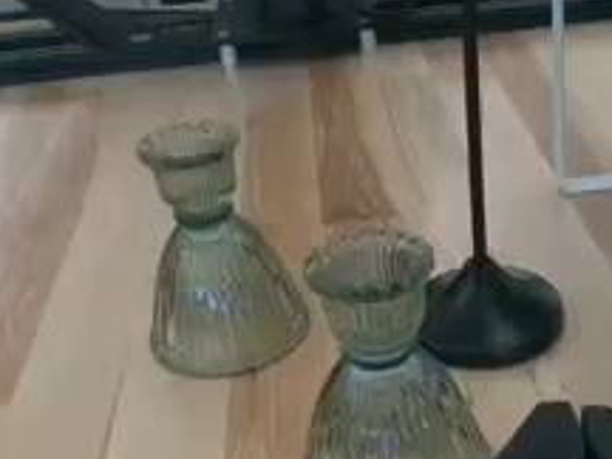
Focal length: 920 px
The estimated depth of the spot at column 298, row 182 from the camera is 0.540 m.
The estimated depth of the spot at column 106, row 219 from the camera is 0.531 m.
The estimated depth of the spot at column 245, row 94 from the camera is 0.674 m.
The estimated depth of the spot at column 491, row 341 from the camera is 0.368 m.
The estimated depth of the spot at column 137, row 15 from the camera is 0.774 m.
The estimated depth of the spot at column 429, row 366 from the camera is 0.296 m.
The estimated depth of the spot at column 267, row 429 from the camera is 0.356 m.
